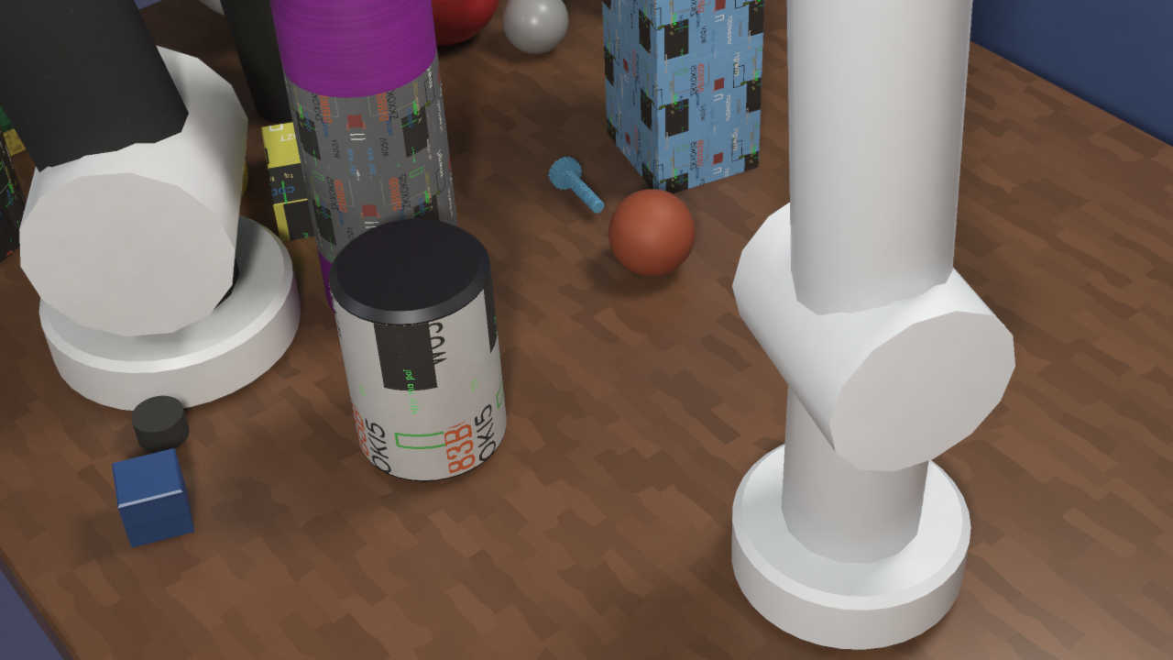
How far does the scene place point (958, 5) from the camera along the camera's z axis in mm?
539

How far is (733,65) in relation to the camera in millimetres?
929

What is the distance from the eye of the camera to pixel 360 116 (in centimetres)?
79.8

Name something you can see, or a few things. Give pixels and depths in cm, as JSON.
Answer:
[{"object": "ball", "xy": [535, 24], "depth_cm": 105.7}, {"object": "cap", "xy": [159, 423], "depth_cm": 82.4}]

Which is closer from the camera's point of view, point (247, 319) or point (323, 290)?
point (247, 319)

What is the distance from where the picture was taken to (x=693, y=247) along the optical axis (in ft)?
3.061

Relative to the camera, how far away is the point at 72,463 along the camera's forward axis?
0.827m

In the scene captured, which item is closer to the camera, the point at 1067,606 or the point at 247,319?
the point at 1067,606

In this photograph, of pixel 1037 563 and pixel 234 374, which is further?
pixel 234 374

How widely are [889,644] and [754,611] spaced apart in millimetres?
61

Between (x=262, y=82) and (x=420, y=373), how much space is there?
1.103 ft

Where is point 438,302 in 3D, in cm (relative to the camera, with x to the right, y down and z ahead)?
(-6.6, -1.2, 73.8)

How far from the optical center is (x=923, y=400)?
635 mm

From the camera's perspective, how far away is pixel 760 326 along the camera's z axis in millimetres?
666

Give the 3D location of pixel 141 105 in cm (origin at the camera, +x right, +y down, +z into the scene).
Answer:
(-20.7, -10.4, 77.4)

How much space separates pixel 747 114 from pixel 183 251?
33.8 centimetres

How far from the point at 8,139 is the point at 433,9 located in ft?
0.895

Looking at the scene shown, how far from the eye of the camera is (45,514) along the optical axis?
802mm
